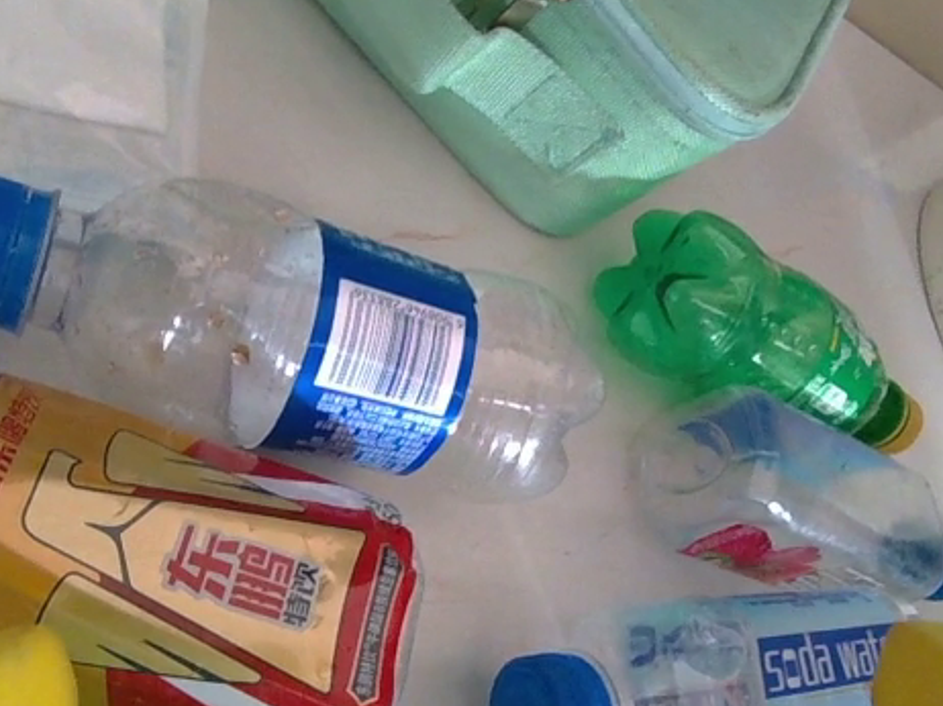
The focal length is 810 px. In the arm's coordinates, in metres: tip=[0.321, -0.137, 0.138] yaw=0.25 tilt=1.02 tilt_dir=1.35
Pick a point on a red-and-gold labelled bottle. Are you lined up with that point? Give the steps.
Red-and-gold labelled bottle: at (174, 594)
Where the gripper would land if lowered straight down: (255, 687)
Offset right in the image ≈ -0.016 m
Offset up in the image ≈ 0.015 m
Image right, in the arm's axes = (cos(yaw), sin(yaw)) = (cos(0.25), sin(0.25)) = (0.969, 0.247)
Image up, in the arm's axes = (-sin(yaw), cos(yaw)) = (-0.247, 0.969)
Move = offset right · image right + offset up · image up = -0.016 · (0.969, 0.247) + 0.015 · (-0.247, 0.969) = (-0.019, 0.011) m
New position = tip + move = (0.321, -0.137) + (-0.019, 0.011) = (0.302, -0.126) m
Length of the move = √((-0.019)² + 0.011²) = 0.022 m
Lined up (within 0.02 m)? 0.022 ≥ 0.02, so no
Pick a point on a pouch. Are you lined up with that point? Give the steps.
Pouch: at (621, 3)
Where the gripper would land if lowered straight down: (255, 687)
Offset right in the image ≈ 0.074 m
Offset up in the image ≈ 0.177 m
Image right, in the arm's axes = (cos(yaw), sin(yaw)) = (cos(0.25), sin(0.25)) = (0.969, 0.247)
Image up, in the arm's axes = (-sin(yaw), cos(yaw)) = (-0.247, 0.969)
Move = offset right · image right + offset up · image up = 0.074 · (0.969, 0.247) + 0.177 · (-0.247, 0.969) = (0.028, 0.190) m
New position = tip + move = (0.321, -0.137) + (0.028, 0.190) = (0.349, 0.053) m
Length of the move = √(0.028² + 0.190²) = 0.192 m
Lined up (within 0.02 m)? 0.192 ≥ 0.02, so no
